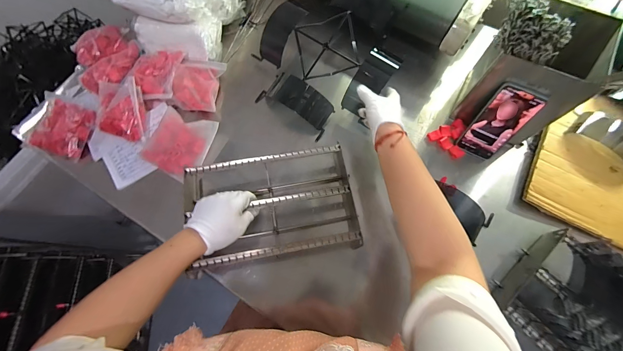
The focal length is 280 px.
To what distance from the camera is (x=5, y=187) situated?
0.69 metres

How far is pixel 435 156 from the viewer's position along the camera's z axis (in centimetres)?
88.1

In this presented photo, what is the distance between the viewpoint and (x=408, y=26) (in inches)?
24.36

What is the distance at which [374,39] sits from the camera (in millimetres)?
616

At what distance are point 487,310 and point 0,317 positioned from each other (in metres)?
1.07

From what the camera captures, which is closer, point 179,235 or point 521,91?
point 179,235

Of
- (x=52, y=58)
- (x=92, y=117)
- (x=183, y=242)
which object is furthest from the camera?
(x=52, y=58)

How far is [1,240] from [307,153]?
847mm

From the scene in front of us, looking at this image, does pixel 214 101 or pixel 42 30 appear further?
pixel 42 30

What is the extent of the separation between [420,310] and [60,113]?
2.608 feet

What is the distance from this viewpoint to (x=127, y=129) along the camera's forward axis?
23.16 inches

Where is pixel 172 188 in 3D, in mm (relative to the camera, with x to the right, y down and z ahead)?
(-289, 26, 572)

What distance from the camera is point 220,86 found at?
67.2 centimetres

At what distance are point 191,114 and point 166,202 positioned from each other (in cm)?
21.5

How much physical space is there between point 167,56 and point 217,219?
437mm

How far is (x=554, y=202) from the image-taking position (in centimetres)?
54.9

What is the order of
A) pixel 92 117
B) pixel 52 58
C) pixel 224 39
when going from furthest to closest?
1. pixel 52 58
2. pixel 224 39
3. pixel 92 117

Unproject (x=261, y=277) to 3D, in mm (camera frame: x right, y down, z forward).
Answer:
(-103, 211, 572)

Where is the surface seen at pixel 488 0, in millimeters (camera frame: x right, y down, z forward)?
(360, -356, 562)

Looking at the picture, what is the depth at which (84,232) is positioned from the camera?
41.81 inches

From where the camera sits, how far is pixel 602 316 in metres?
0.43

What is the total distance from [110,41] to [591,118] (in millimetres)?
1110
